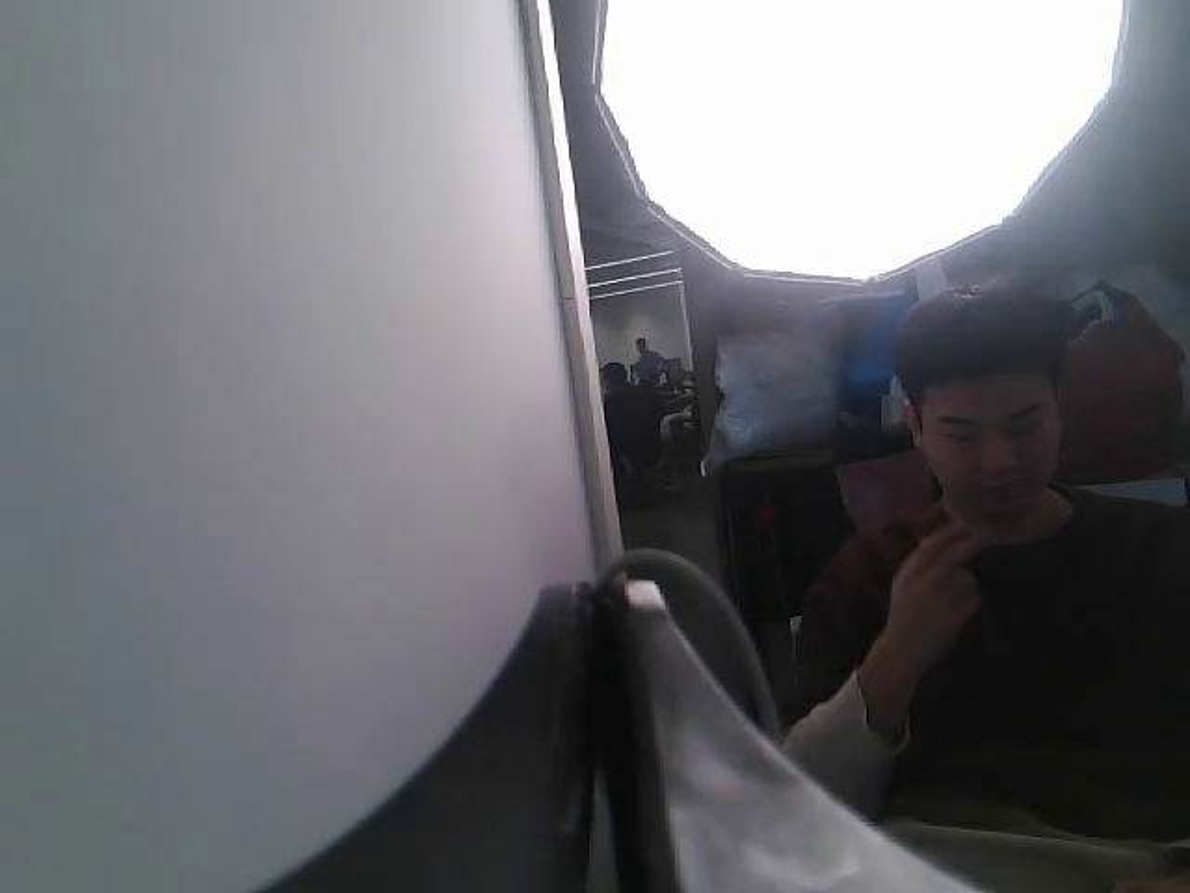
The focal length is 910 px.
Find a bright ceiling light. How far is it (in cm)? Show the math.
Pixel: (828, 138)
Endpoints: (625, 139), (1070, 139)
Size in pixels = 1070 - 625 = 445 px
Physical size ≈ 74.1 cm
Distance from the camera = focal length × physical size / size in pixels = 910 × 74.1 / 445 = 151.5 cm
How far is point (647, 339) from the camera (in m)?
4.16
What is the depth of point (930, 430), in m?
1.21
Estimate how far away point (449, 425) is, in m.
1.04
